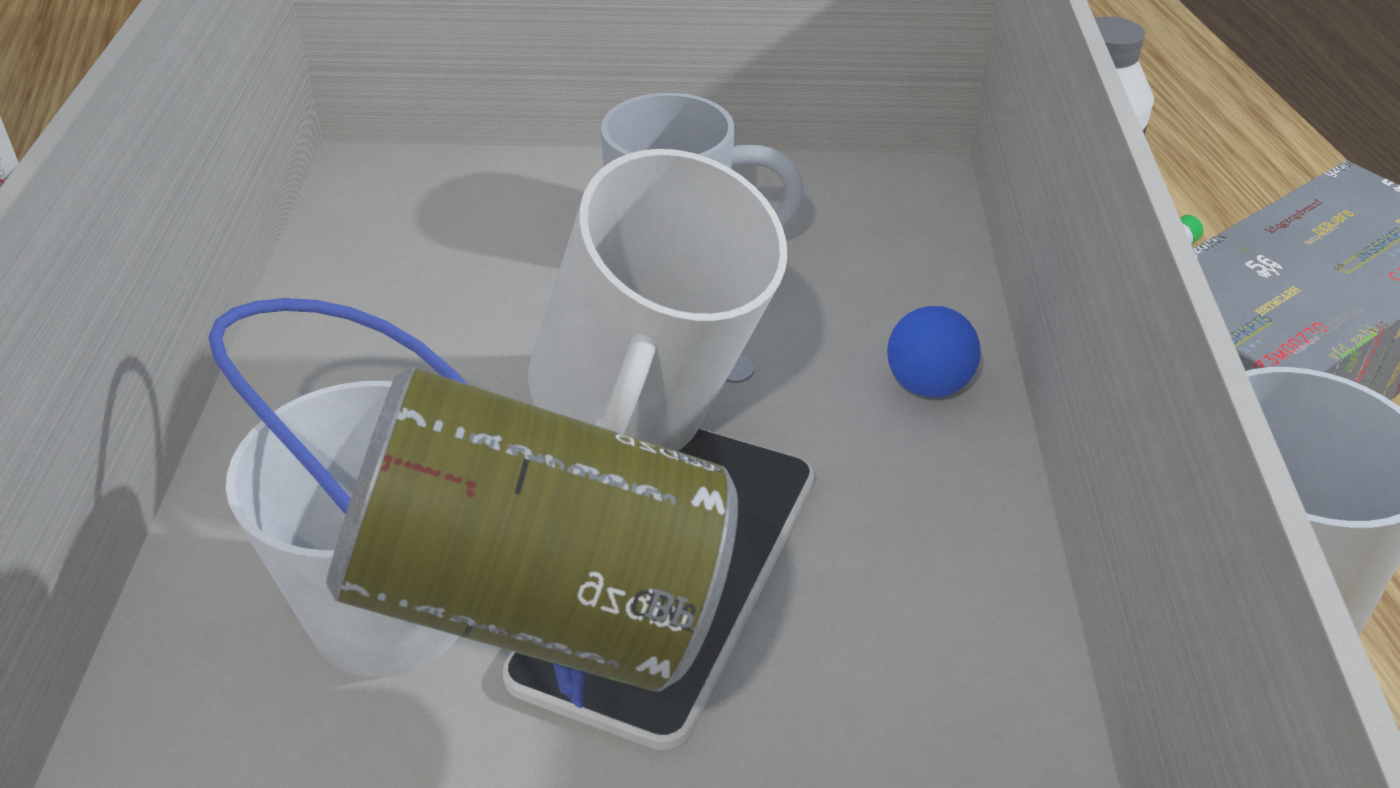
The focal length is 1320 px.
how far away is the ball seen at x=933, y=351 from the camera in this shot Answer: 59.6 centimeters
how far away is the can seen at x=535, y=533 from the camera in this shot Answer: 37.6 centimeters
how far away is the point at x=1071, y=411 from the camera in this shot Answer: 54.7 centimeters
